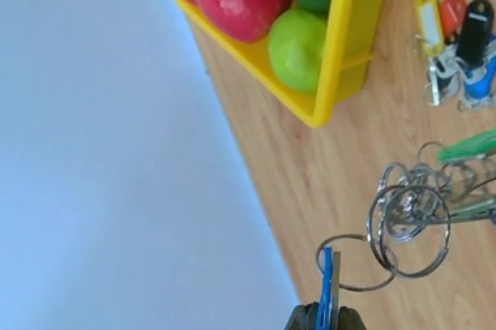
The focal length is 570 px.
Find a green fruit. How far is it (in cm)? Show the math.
Position in the image: (294, 46)
Edges: (290, 86), (300, 9)
Size in the image = √((300 - 290)² + (86 - 9)²) = 78 px
Real size ≈ 6.2 cm
Depth = focal length · real size / size in the image = 570 · 6.2 / 78 = 45.3 cm
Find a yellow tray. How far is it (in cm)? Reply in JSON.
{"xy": [353, 4], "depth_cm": 41.9}
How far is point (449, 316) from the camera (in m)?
0.571
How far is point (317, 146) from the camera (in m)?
0.618
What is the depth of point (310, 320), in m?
0.127
